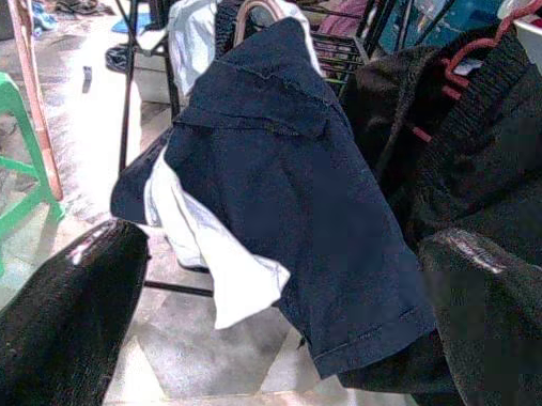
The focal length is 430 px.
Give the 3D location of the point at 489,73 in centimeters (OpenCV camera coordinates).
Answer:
(16.7, -9.9, 34.5)

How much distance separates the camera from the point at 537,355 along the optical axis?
0.068 meters

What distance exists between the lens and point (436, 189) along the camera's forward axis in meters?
0.385

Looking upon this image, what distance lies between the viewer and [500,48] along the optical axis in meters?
0.338

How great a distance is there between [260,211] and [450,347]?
28.8cm

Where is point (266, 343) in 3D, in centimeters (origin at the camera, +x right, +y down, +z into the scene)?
(-0.9, 30.6, 93.3)

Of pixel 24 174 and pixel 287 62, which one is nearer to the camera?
pixel 287 62

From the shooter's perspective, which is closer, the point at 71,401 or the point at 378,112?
the point at 71,401

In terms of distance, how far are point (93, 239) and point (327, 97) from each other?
0.274 m

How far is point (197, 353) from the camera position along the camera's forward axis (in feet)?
2.914

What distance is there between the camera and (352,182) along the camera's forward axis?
1.114ft

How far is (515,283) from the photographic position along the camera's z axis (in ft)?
0.241

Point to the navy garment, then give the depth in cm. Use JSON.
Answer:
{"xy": [298, 199], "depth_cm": 36.6}

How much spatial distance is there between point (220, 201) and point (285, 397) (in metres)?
0.607

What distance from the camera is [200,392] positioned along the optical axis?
32.31 inches

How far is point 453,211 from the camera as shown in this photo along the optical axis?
0.368m

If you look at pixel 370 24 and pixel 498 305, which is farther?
pixel 370 24

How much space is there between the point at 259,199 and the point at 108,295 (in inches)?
11.63
